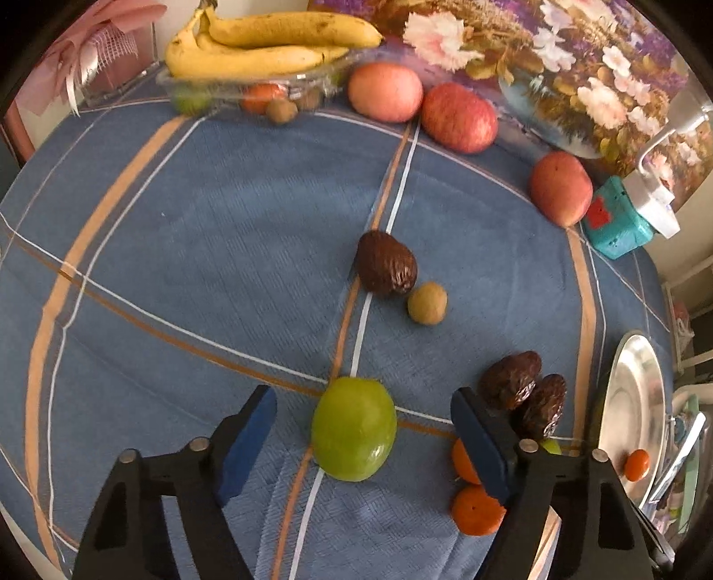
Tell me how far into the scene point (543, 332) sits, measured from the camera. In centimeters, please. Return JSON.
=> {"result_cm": 18.0}
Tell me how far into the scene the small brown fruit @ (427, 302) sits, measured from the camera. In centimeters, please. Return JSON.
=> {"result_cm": 14.6}
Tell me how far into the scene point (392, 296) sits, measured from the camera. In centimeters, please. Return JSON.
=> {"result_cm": 15.1}
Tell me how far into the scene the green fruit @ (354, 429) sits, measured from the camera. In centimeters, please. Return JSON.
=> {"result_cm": 10.7}
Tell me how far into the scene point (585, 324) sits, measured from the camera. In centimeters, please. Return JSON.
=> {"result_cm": 19.2}
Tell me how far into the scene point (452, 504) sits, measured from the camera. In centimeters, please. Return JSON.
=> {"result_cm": 13.2}
